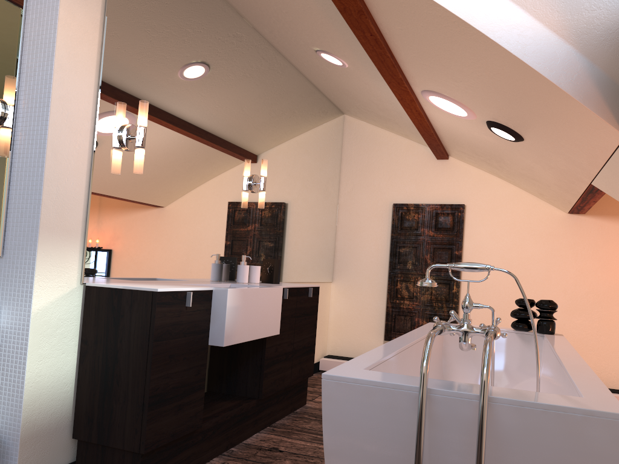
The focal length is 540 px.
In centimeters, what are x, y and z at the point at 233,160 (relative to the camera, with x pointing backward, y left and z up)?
(-332, 47, 58)

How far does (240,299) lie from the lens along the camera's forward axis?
8.47ft

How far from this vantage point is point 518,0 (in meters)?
1.98

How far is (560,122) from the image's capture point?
7.86 feet

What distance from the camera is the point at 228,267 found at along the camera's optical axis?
3326 mm

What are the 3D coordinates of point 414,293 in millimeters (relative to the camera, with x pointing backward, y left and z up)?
(-4877, -960, -364)

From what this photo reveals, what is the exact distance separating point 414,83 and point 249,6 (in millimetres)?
1063

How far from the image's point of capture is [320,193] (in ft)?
15.7

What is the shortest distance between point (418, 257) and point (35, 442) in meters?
3.55

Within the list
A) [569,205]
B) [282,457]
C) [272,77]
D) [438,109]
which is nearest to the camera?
[282,457]

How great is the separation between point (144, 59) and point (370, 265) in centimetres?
309

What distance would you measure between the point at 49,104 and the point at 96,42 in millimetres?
398

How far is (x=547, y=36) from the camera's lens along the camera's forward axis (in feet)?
6.65

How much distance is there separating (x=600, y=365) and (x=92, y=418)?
3.94 metres

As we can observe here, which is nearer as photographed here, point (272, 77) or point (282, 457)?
point (282, 457)

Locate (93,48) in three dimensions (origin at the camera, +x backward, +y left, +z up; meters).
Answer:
(-2.25, 0.91, 0.86)

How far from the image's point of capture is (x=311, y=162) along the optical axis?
455 centimetres

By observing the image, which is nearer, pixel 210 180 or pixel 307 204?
pixel 210 180

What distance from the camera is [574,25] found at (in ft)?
6.58

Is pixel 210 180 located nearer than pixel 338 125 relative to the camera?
Yes

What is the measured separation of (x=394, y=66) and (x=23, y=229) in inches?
75.9

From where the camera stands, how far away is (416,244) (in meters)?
4.91

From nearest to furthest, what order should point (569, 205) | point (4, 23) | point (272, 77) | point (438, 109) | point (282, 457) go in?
point (4, 23) → point (282, 457) → point (438, 109) → point (272, 77) → point (569, 205)
